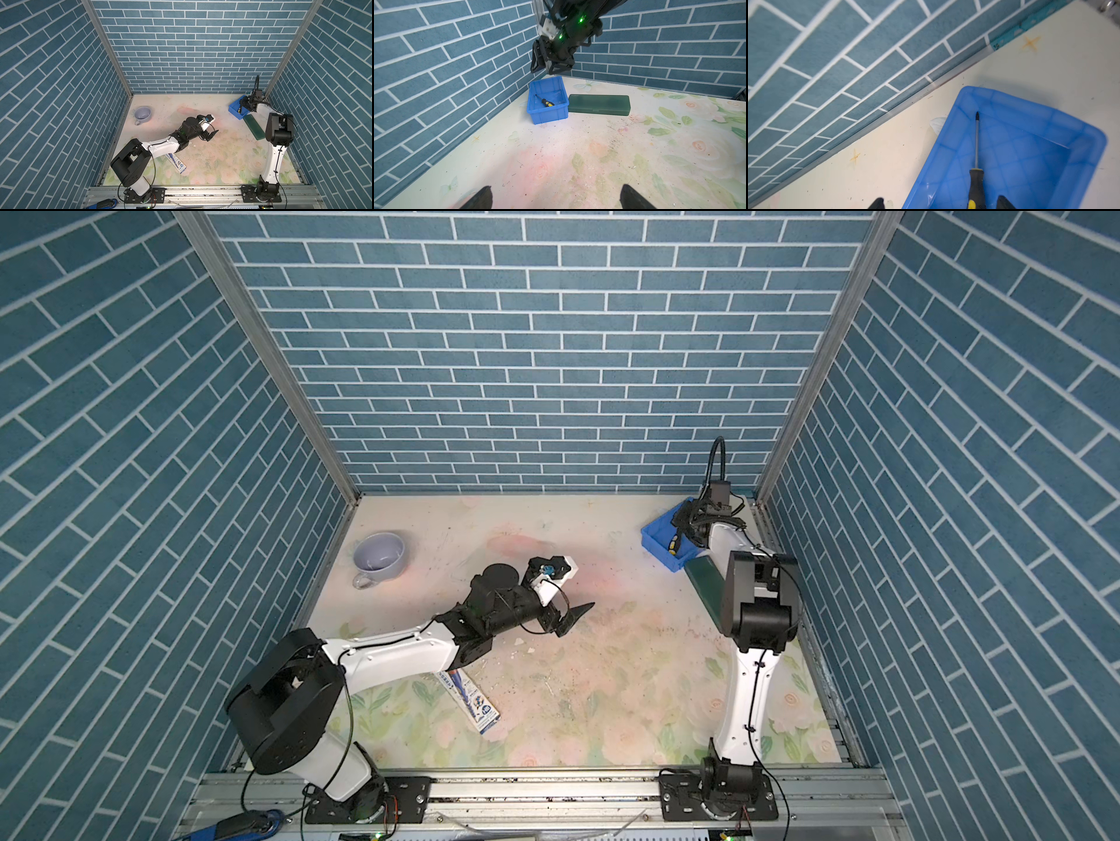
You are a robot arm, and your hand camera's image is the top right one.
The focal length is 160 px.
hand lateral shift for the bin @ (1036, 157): Right by 12.0 cm
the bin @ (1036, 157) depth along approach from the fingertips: 8.2 cm
